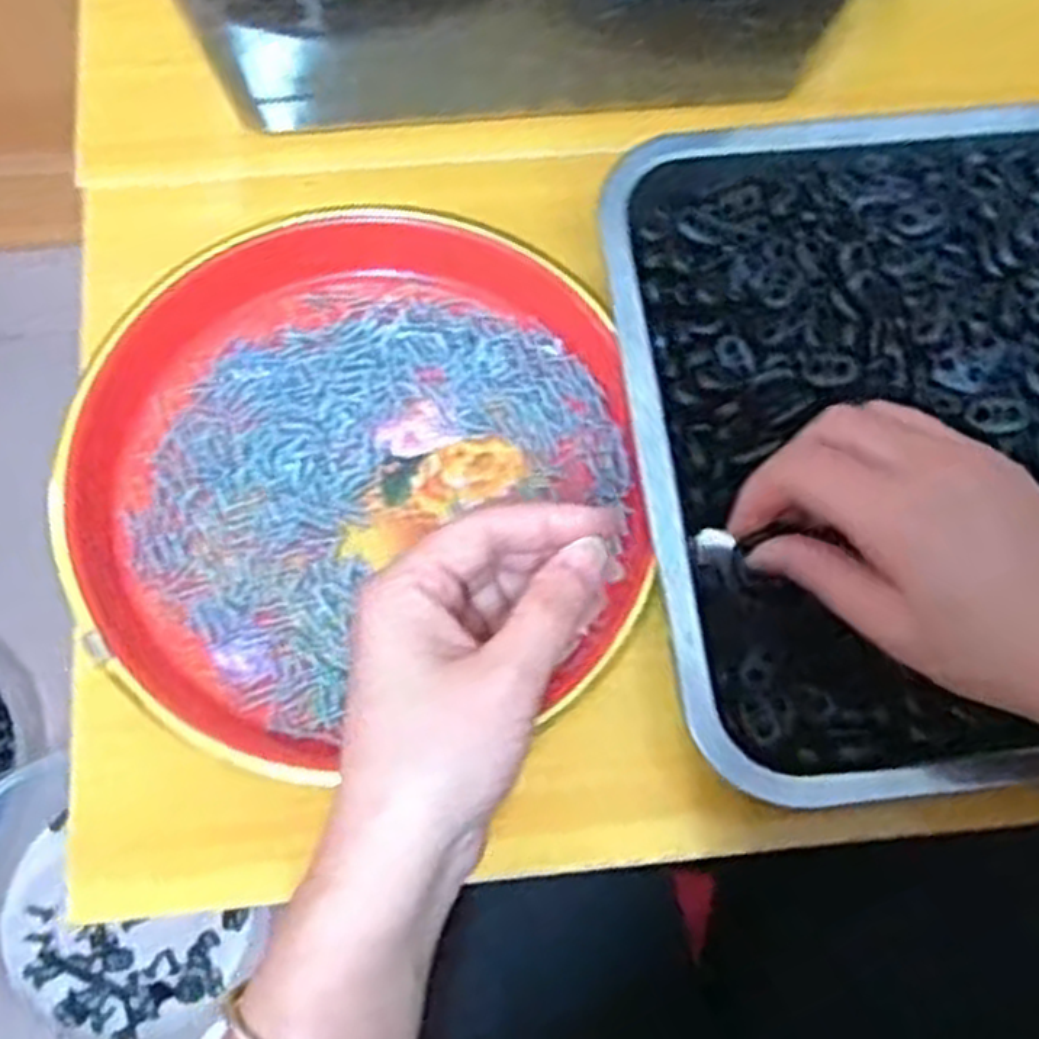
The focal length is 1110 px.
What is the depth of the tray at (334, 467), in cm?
42.5
